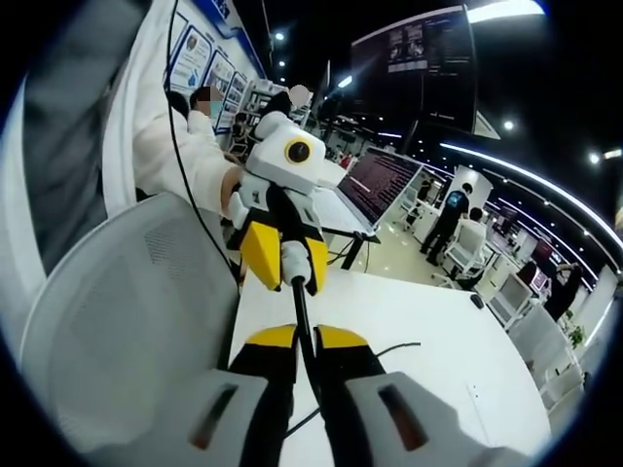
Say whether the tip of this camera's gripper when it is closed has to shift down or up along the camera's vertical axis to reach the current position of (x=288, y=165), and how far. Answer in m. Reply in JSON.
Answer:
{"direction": "up", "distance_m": 0.131}

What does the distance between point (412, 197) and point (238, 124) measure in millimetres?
3720

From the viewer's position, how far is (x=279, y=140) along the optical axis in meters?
0.18

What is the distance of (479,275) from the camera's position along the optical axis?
6.601 ft

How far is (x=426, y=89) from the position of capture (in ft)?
1.19

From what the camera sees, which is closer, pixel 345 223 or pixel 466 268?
pixel 345 223

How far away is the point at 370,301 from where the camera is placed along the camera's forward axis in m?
0.53

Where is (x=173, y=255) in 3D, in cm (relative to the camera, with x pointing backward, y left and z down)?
(-22.1, 17.8, 2.5)

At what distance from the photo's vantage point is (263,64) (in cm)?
276.5

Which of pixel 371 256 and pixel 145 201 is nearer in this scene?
pixel 145 201

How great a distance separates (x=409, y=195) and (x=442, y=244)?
4.908 ft

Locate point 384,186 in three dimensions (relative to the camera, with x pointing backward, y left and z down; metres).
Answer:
(-0.562, -0.215, -0.145)

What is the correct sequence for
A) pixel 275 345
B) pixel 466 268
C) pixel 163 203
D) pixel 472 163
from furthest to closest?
1. pixel 472 163
2. pixel 466 268
3. pixel 163 203
4. pixel 275 345

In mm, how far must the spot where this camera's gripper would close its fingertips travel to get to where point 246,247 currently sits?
77

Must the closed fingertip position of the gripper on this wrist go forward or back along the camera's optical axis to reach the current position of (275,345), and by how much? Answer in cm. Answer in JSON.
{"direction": "back", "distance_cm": 4.4}

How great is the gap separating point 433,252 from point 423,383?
3.23 m

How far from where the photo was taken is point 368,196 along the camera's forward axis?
610 mm

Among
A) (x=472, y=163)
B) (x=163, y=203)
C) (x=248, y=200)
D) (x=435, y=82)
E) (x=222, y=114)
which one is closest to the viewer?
(x=248, y=200)

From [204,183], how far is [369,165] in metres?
0.59

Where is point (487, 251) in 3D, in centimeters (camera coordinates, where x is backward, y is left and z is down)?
(-242.9, -286.8, 25.9)

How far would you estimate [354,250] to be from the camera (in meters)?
0.74

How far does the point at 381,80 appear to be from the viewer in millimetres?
512

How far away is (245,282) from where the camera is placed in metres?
0.44

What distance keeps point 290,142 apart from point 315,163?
1.37 inches

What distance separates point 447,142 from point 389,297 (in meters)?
5.13

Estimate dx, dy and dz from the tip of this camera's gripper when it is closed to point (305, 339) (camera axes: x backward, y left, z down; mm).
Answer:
(13, 8, 1)

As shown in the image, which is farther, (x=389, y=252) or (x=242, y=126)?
(x=242, y=126)
